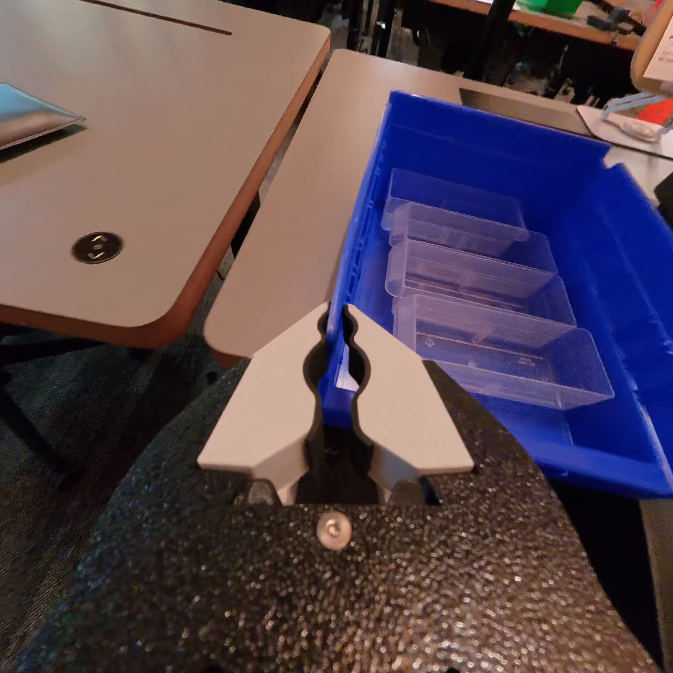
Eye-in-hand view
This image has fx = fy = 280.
Out of the surface at x=172, y=82 and the surface at x=662, y=251, which is closer in?
Answer:
The surface at x=662, y=251.
What depth would a depth sensor at the camera report for the surface at x=470, y=142?
Answer:
28.1 cm.
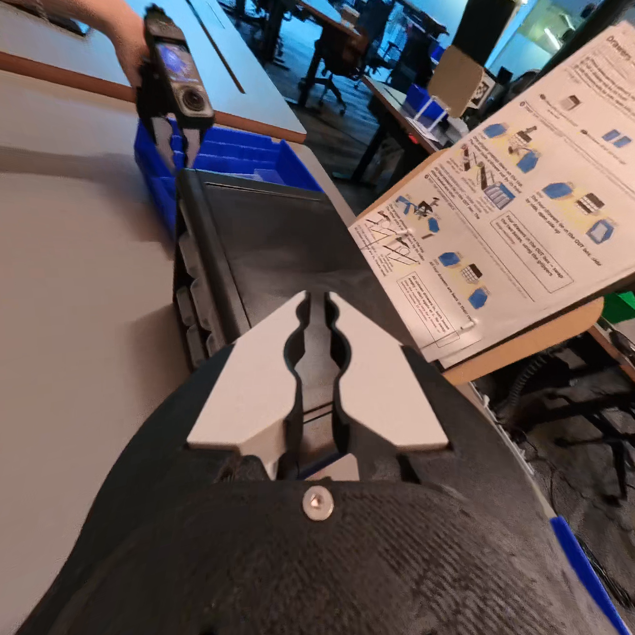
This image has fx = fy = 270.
Out of the surface at x=140, y=65 and the surface at x=540, y=388, which is closer in?
Answer:
The surface at x=140, y=65.
What depth would a depth sensor at the camera report for the surface at x=597, y=544?
Answer:
145.0 cm.
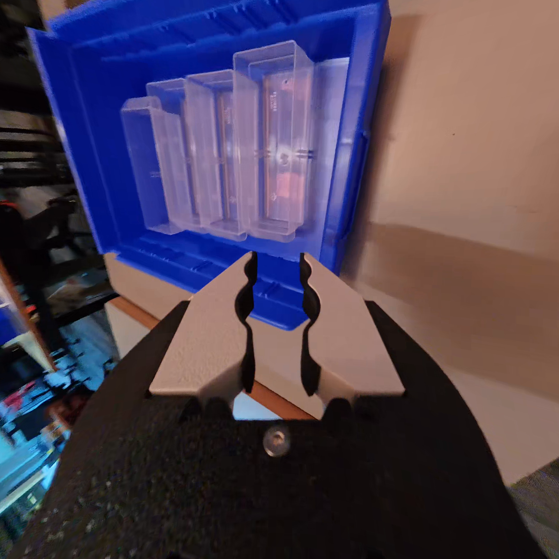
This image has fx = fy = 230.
Out of the surface at x=463, y=384 and the surface at x=549, y=169, which is closer in?
Answer:
The surface at x=549, y=169.
What depth would a depth sensor at the camera report for the surface at x=354, y=353?
Answer:
7.4 cm.
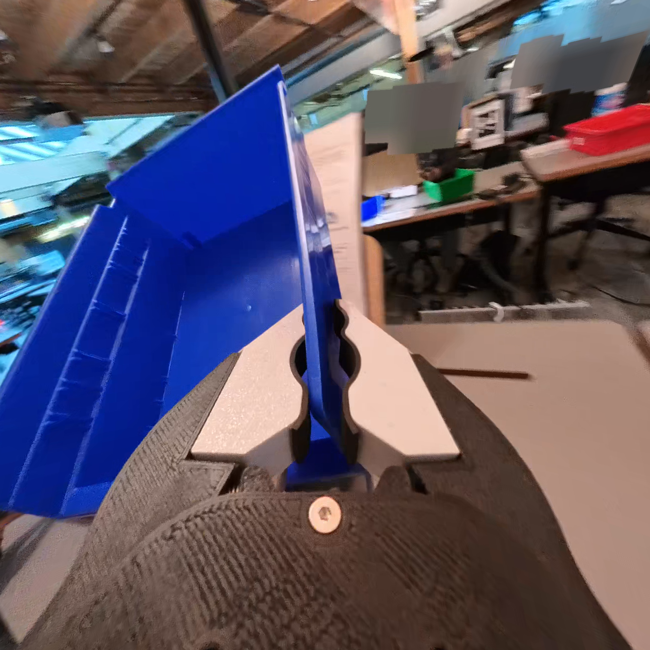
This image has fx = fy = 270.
Out of the surface at x=54, y=71 and the surface at x=311, y=347, which is closer in?
Answer:
The surface at x=311, y=347.
What depth would a depth sensor at the camera report for the surface at x=575, y=555?
Answer:
29.3 cm.
